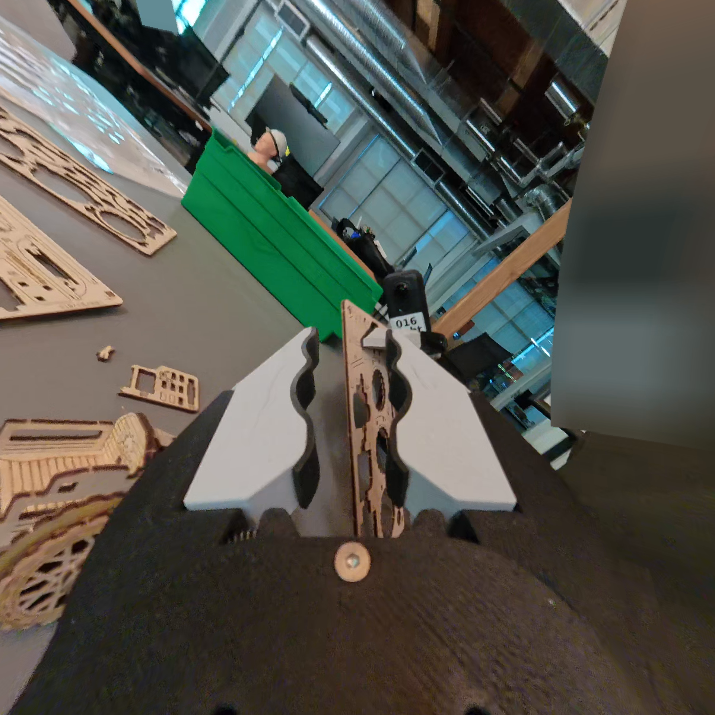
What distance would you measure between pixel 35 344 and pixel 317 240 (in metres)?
0.293

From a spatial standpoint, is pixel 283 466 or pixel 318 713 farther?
pixel 283 466

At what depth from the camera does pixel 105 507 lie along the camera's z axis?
0.266 feet

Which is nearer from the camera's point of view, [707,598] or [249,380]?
[249,380]

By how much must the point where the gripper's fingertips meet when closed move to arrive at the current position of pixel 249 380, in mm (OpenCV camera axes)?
(-35, 22, -55)

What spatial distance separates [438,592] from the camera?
4.7cm

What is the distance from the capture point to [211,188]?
0.384m

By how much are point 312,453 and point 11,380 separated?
0.419 feet

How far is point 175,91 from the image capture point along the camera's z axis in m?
1.915

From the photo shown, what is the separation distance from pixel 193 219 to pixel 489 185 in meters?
5.244

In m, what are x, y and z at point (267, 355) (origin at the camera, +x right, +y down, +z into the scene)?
(-0.084, -0.002, 0.279)

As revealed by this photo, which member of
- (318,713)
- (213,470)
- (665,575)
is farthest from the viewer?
(665,575)

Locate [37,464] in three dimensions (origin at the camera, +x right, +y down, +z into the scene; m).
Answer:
(-0.098, 0.033, 0.092)

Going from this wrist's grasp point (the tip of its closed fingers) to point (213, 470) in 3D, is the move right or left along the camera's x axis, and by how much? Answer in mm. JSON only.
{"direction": "left", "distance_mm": 33}

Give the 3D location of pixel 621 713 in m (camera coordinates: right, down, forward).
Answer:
(0.032, 0.043, 0.037)

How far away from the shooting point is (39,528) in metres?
0.073

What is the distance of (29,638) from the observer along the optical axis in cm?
7.8

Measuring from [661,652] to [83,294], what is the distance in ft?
1.224

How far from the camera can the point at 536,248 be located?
249.7 cm

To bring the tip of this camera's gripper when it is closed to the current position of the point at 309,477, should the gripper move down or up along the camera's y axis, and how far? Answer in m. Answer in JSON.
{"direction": "down", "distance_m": 0.044}

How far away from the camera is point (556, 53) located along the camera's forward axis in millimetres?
1970

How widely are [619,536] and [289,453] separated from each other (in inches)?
11.20

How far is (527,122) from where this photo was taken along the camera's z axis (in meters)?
3.441

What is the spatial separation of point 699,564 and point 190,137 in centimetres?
590.9

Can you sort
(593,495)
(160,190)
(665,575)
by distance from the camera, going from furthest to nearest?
(160,190) → (593,495) → (665,575)

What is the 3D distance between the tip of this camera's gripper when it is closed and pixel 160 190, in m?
0.390

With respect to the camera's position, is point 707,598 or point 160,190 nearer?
point 707,598
